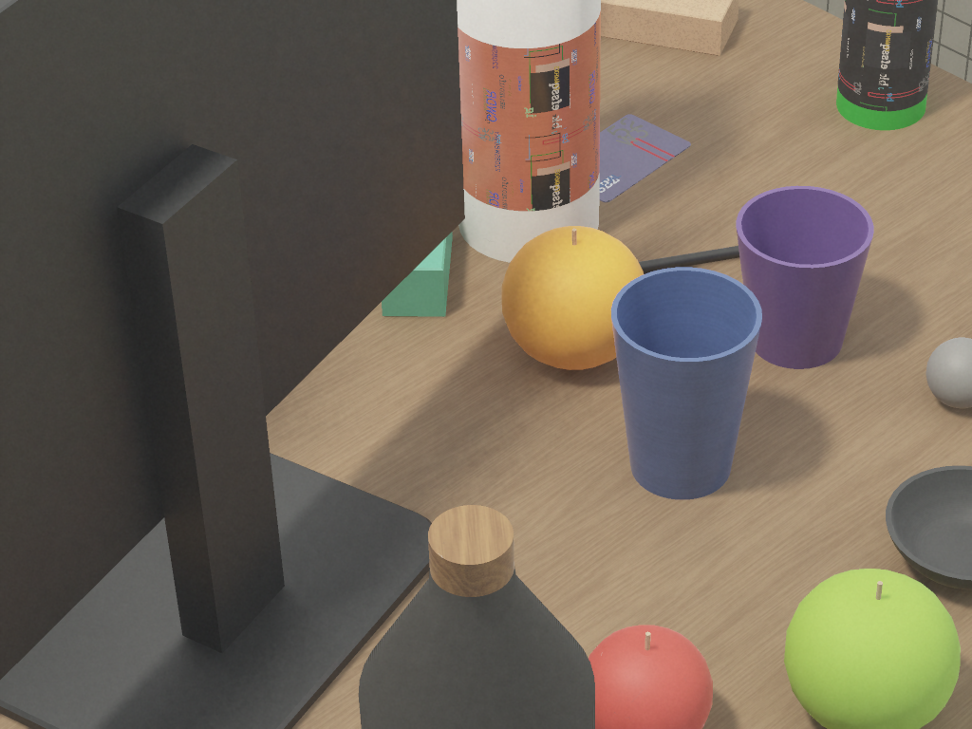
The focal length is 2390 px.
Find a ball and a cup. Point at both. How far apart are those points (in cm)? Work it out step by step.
Ball: at (951, 372), depth ≈ 132.7 cm
Cup: at (683, 393), depth ≈ 123.9 cm
Gap in the image plane ≈ 15.6 cm
Depth gap = 132.7 - 123.9 = 8.8 cm
Distance = √(gap in the image plane² + depth gap²) = √(15.6² + 8.8²) = 17.9 cm
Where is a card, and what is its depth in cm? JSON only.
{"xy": [633, 154], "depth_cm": 154.8}
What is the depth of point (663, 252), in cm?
146.9
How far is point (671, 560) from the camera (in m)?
1.265
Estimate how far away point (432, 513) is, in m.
1.297
